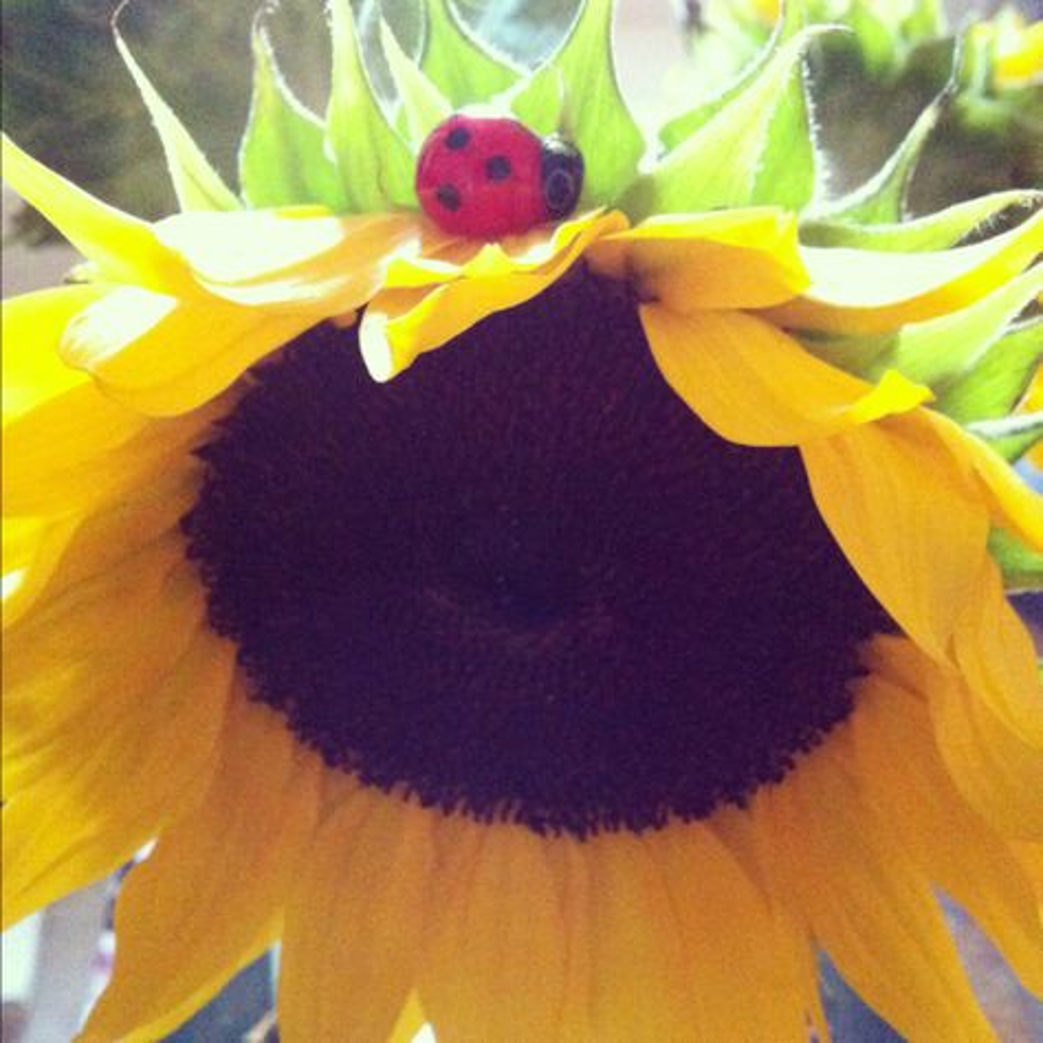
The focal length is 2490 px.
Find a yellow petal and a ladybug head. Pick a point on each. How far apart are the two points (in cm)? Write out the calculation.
Yellow petal: at (764, 379), depth: about 32.0 cm
Ladybug head: at (560, 174), depth: about 32.8 cm
Gap across the image: about 3.8 cm
Depth gap = 32.8 - 32.0 = 0.8 cm
Straight-line distance = sqrt(gap across the image^2 + depth gap^2) = sqrt(3.8^2 + 0.8^2) = 3.9 cm
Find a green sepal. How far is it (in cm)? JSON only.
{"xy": [722, 146], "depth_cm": 32.5}
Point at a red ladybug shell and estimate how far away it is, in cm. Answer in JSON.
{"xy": [482, 177], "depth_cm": 31.8}
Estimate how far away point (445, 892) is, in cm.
41.1
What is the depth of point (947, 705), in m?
0.353
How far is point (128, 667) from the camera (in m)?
0.388
